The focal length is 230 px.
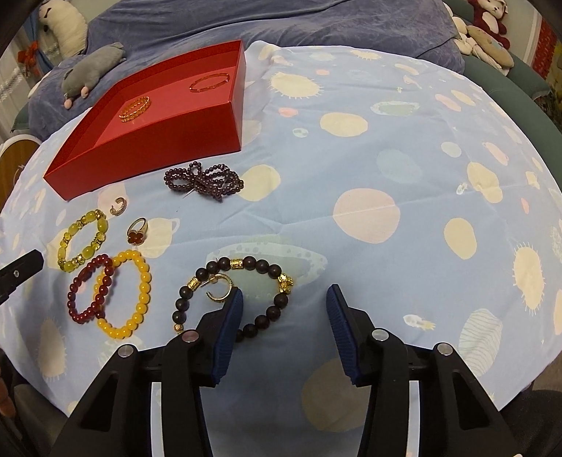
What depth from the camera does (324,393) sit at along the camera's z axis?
0.310 ft

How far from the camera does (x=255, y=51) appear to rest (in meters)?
0.321

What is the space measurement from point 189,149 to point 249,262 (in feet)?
0.369

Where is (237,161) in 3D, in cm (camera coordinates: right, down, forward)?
(-3.5, -5.5, 17.8)

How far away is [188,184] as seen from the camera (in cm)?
16.5

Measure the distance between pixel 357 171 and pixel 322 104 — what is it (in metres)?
0.104

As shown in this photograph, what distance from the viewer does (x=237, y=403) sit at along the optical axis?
0.094m

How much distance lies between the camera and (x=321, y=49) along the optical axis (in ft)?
1.093

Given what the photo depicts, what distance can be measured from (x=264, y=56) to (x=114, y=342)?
1.363ft

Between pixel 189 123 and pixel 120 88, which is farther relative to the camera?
pixel 120 88

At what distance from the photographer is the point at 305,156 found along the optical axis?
17.6cm

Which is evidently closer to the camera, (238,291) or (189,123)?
(238,291)

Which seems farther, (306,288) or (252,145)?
(252,145)

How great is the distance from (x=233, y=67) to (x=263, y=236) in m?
0.316

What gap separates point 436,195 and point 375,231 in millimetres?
70

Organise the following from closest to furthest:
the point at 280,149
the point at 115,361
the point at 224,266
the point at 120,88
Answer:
the point at 115,361 < the point at 224,266 < the point at 280,149 < the point at 120,88

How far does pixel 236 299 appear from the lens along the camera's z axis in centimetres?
11.0

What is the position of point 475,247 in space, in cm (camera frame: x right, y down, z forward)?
(14.8, 1.3, 12.5)

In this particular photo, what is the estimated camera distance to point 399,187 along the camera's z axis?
0.511 feet

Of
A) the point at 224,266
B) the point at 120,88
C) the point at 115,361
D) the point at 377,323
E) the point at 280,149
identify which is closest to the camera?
the point at 115,361

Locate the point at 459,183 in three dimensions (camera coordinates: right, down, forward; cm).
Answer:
(16.0, -4.2, 15.5)

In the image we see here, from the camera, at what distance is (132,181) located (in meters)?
0.181

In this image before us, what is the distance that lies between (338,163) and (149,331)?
182mm
